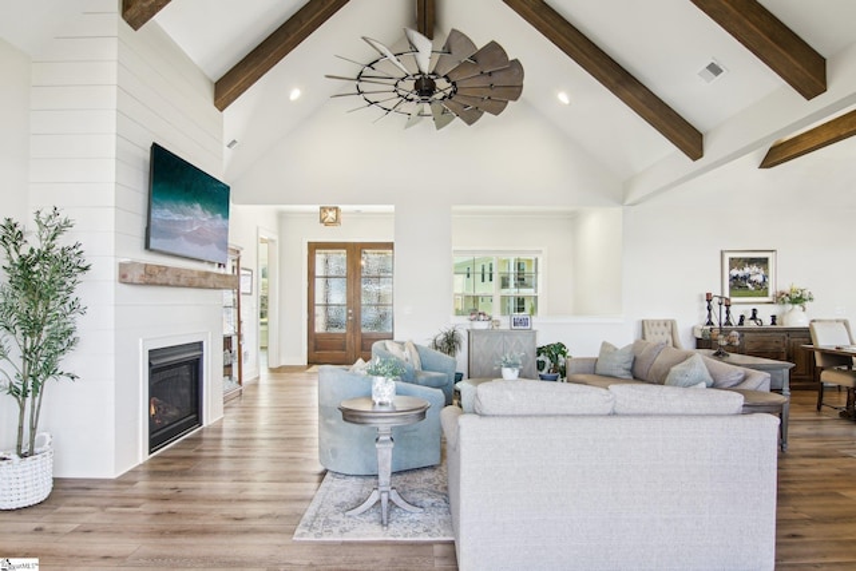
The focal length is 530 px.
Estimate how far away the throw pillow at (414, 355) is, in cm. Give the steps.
Opposite edges: (408, 340), (417, 370)
Physical size ≈ 35.5 cm
Size in the image = sqrt((417 - 408)^2 + (370 - 340)^2) = 31 px
Distance from the camera = focal length * physical size / size in the image = 530 * 35.5 / 31 = 606.9 cm
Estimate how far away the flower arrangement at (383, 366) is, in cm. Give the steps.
Opposite edges: (366, 365), (405, 370)
Physical size ≈ 24.2 cm
Size in the image = sqrt((405 - 366)^2 + (370 - 365)^2) = 39 px
Distance from the camera = focal length * physical size / size in the image = 530 * 24.2 / 39 = 328.9 cm
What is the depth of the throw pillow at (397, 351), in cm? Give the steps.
Opposite edges: (384, 342), (410, 357)
Physical size ≈ 32.1 cm
Size in the image = sqrt((410 - 384)^2 + (357 - 342)^2) = 30 px
Distance from the camera = focal length * physical size / size in the image = 530 * 32.1 / 30 = 567.1 cm
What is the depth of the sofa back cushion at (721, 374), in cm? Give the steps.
Opposite edges: (704, 361), (745, 375)
Physical size ≈ 36.8 cm
Size in the image = sqrt((745 - 704)^2 + (375 - 361)^2) = 43 px
Distance from the camera = focal length * physical size / size in the image = 530 * 36.8 / 43 = 453.6 cm
